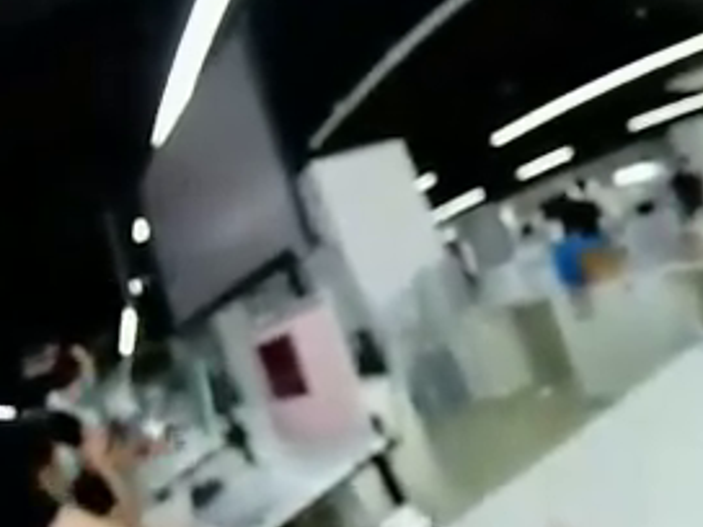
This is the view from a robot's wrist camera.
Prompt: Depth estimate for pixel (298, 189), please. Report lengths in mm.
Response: Approximately 692 mm.

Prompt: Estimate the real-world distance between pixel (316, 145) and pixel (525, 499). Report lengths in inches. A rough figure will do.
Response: Around 175 in, point to point.

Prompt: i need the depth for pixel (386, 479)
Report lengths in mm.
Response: Maybe 956 mm.

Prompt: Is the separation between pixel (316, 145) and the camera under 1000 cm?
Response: yes

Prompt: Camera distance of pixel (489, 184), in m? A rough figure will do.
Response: 5.79 m.

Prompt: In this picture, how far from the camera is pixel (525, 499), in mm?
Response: It's 678 mm away.

